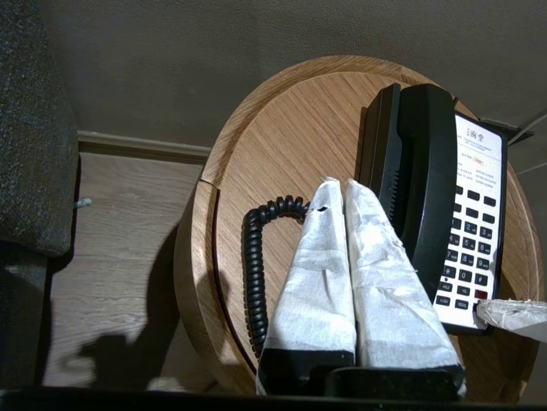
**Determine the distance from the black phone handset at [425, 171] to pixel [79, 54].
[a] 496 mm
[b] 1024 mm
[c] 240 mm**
[a] 496 mm

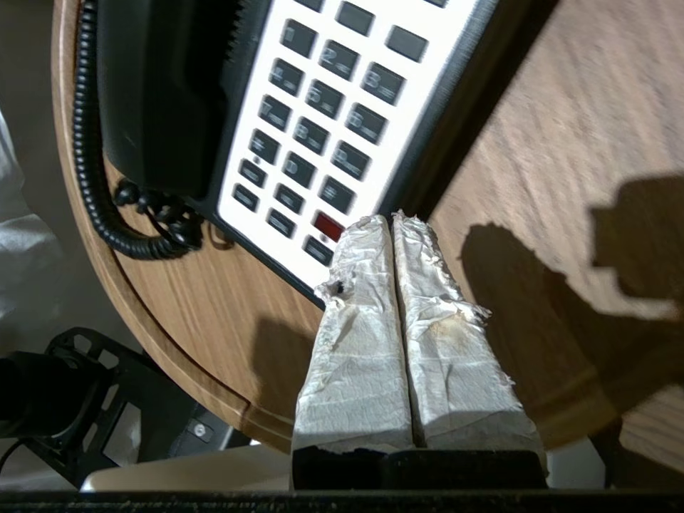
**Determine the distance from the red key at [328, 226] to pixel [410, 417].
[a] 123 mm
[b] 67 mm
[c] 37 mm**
[a] 123 mm

